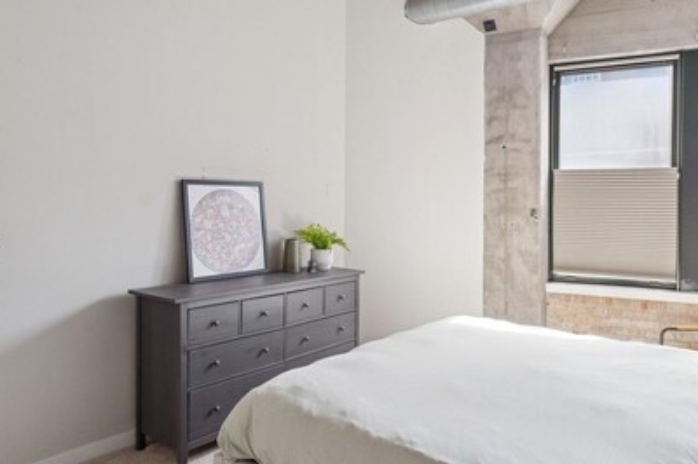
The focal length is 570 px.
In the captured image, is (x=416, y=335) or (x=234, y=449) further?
(x=416, y=335)

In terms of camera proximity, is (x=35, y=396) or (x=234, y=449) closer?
(x=234, y=449)

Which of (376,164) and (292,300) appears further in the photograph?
(376,164)

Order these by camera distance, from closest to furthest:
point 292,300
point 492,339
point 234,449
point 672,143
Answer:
point 234,449
point 492,339
point 292,300
point 672,143

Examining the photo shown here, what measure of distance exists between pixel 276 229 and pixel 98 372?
161 centimetres

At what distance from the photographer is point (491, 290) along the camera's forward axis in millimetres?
4649

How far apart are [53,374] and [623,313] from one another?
4.02m

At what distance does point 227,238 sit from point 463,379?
6.87 feet

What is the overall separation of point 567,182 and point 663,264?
100 cm

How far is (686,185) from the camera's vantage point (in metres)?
4.33

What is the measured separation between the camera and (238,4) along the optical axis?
3944 mm

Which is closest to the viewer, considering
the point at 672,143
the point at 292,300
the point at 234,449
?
the point at 234,449

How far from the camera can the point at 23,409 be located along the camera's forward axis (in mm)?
2923

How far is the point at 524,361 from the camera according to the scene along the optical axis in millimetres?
2502

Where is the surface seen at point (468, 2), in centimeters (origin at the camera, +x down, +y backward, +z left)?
(-173, -425, -91)

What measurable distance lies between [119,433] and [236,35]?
2.65m

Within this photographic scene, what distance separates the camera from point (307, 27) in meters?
4.53

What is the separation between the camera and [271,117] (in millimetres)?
4216

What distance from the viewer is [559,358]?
101 inches

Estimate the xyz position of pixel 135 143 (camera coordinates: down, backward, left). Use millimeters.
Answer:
(-515, -3354, 1244)

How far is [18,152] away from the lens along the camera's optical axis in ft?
9.41

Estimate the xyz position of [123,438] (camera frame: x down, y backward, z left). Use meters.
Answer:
(1.20, -3.33, 1.31)

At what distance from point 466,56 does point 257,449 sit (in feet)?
12.0
